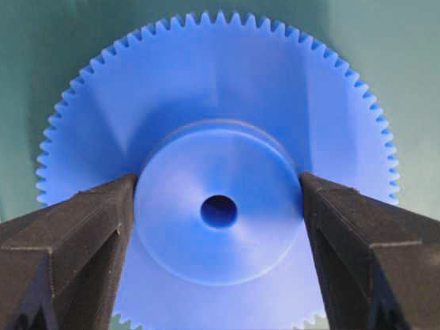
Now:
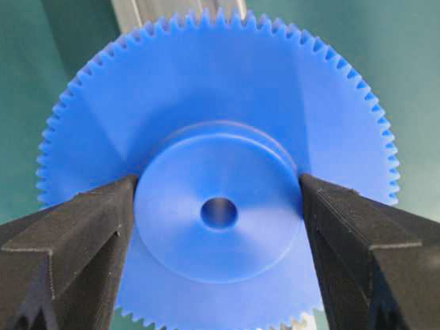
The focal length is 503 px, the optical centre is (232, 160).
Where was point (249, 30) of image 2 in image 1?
moved
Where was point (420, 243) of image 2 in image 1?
on the gripper
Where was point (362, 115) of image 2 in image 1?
moved
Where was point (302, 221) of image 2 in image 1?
moved
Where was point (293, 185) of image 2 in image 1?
moved
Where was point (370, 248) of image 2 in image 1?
on the gripper
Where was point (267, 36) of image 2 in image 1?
moved
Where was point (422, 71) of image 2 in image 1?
out of view
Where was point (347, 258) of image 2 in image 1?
on the gripper
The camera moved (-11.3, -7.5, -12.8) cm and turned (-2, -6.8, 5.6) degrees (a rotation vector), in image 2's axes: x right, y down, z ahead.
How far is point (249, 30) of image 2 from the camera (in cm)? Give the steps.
Same point in image 1: it moved, so can't triangulate
Depth ≈ 14.9 cm
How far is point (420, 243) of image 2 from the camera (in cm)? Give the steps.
Same point in image 1: it moves with the camera, so can't triangulate
Depth ≈ 9.7 cm
